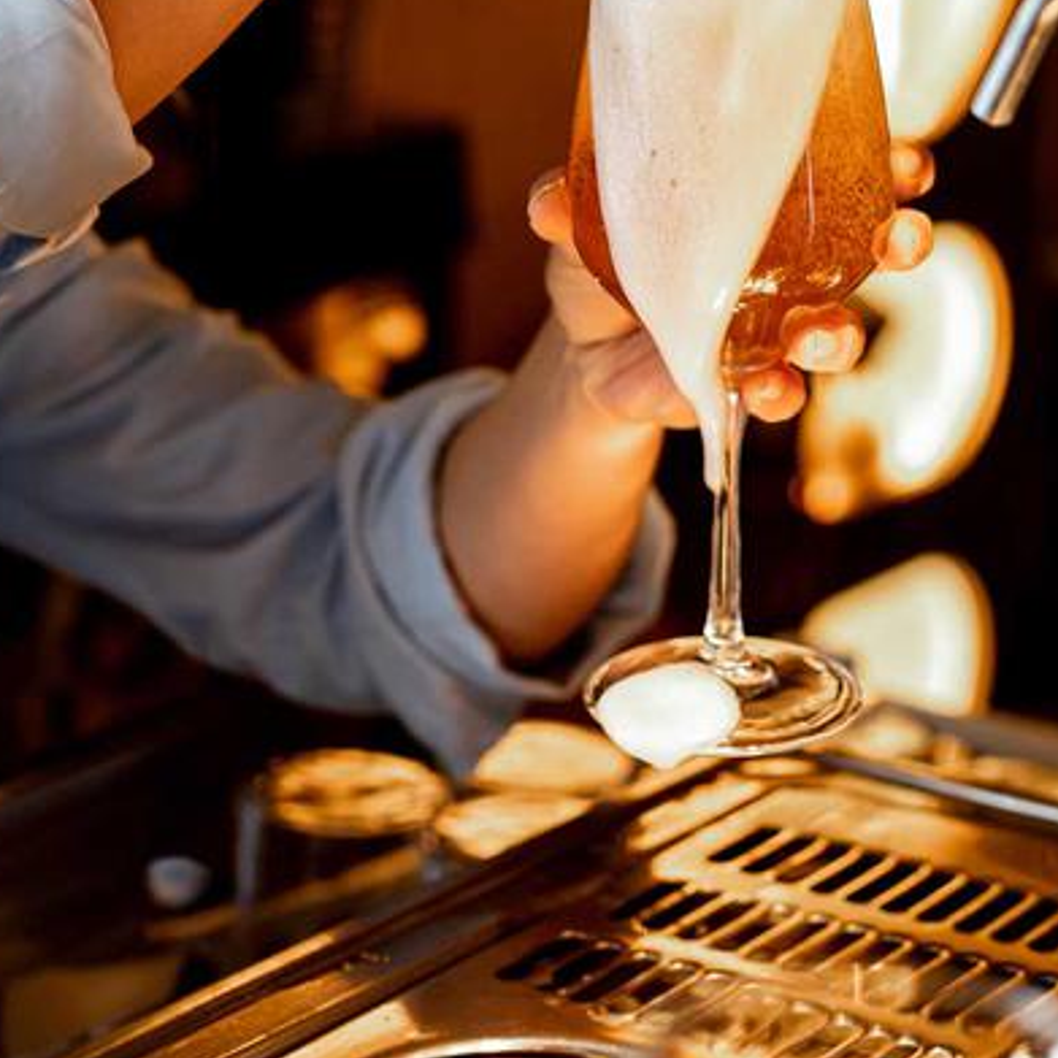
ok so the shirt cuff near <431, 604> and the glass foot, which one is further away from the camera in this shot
The shirt cuff
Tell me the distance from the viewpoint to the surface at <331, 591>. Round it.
146cm
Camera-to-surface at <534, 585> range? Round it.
137cm
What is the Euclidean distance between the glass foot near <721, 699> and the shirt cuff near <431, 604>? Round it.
42cm
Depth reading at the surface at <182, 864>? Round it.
127cm
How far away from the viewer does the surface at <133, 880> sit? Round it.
127cm
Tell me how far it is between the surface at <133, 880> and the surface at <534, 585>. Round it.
17cm
